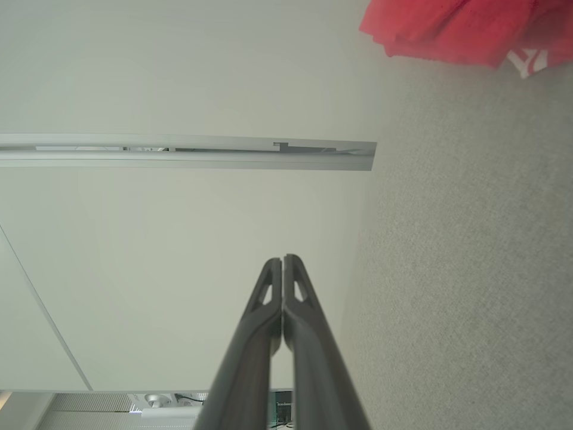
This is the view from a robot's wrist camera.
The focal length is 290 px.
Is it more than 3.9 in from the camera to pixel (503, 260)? yes
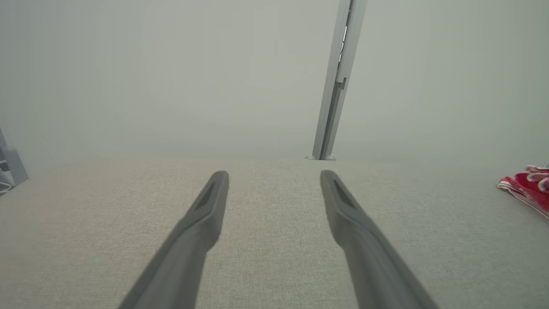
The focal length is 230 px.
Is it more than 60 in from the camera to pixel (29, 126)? no
